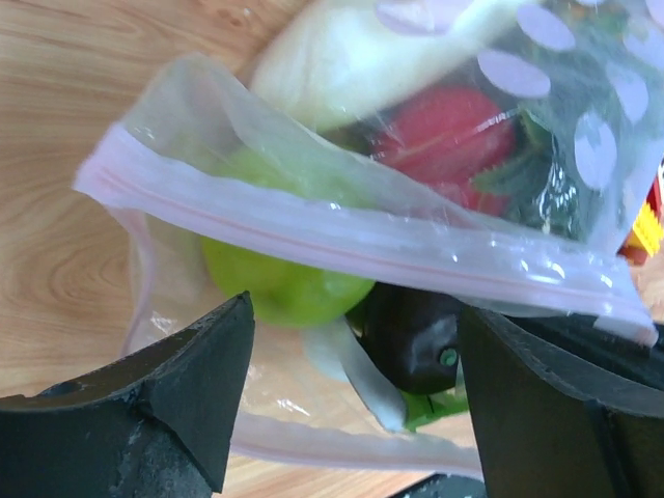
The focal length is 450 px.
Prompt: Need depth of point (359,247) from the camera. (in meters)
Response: About 0.111 meters from the camera.

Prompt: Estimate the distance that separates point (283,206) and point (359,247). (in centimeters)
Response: Around 2.1 centimeters, point to point.

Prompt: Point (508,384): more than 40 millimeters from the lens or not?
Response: yes

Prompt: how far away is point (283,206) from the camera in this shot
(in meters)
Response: Roughly 0.113 meters from the viewpoint.

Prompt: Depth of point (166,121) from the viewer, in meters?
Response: Somewhere near 0.167 meters.

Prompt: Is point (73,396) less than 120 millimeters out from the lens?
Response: yes

